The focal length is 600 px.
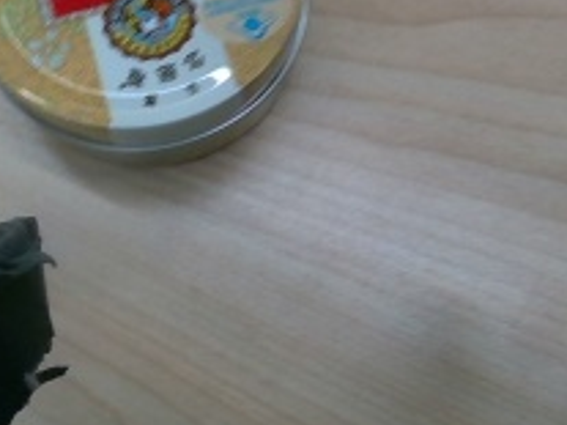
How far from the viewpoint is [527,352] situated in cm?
12.6

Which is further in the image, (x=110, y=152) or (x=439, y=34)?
(x=439, y=34)

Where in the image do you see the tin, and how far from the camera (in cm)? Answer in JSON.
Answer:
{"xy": [135, 9], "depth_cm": 11.6}

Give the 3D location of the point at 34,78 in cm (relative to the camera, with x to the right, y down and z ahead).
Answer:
(-4.8, -2.6, 11.2)

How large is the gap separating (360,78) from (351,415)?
0.075 metres

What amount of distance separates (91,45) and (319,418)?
3.41 inches

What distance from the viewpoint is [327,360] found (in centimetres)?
12.4

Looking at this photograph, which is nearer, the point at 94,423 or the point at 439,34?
the point at 94,423

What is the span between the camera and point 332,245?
0.427ft

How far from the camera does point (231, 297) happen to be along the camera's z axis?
12.7 cm

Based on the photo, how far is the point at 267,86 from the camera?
12.0 centimetres

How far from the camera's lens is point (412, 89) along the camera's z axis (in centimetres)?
14.0

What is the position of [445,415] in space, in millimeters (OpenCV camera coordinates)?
(33, 41, 122)

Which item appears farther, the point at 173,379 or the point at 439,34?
the point at 439,34

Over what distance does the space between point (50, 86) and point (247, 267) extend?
54mm

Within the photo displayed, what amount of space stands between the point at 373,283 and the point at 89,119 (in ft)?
0.220

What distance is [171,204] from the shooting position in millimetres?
131

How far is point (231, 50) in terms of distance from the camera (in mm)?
115
